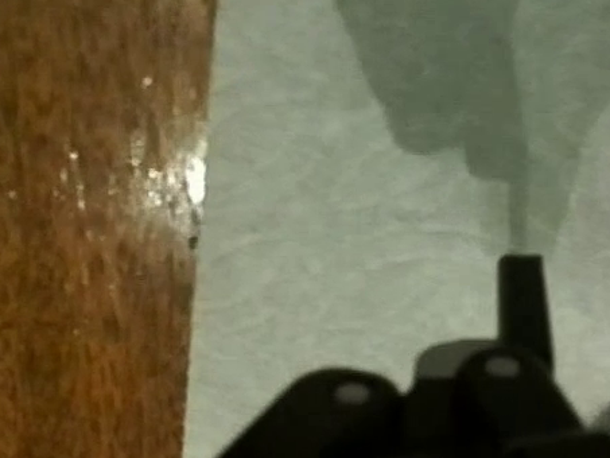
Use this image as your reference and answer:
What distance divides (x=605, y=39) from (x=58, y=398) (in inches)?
4.95

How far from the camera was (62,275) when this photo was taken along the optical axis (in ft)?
0.631

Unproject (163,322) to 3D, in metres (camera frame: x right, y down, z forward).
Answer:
(-0.026, 0.018, 0.196)

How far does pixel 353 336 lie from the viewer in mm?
194

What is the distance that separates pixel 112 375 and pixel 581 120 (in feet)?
0.338

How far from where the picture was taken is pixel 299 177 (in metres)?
0.179

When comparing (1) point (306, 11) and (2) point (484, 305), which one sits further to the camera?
(2) point (484, 305)

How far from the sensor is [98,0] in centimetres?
16.7

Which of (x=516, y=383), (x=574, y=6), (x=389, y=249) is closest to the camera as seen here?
(x=516, y=383)

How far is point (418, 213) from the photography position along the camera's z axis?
0.592ft

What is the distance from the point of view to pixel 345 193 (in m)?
0.180

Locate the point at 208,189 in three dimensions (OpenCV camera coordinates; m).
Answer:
(-0.017, -0.007, 0.182)

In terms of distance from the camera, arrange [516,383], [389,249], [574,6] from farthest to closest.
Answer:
[389,249] → [574,6] → [516,383]

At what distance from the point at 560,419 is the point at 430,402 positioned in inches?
0.83

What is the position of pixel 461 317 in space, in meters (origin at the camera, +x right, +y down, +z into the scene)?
(0.030, 0.017, 0.190)

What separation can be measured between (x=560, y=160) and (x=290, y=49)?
0.051m

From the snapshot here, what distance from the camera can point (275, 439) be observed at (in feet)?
0.365

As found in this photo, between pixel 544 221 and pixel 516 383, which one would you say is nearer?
pixel 516 383

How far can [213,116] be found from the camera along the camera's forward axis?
0.175 metres

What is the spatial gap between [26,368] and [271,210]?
0.194 ft

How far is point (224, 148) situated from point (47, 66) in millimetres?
31

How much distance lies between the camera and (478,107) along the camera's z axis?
170 mm

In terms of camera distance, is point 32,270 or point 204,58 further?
point 32,270
